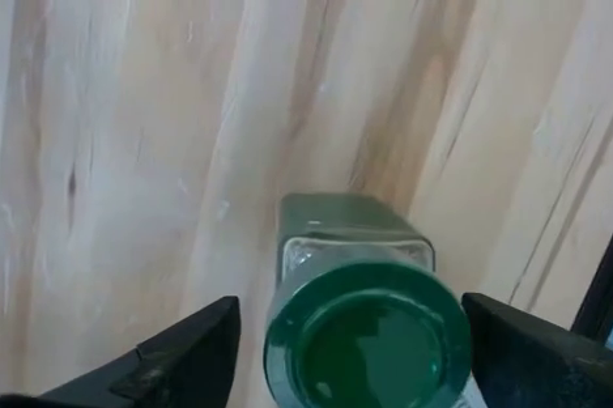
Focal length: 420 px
- the green-lidded jar offset left or right (inches): right: 0.1
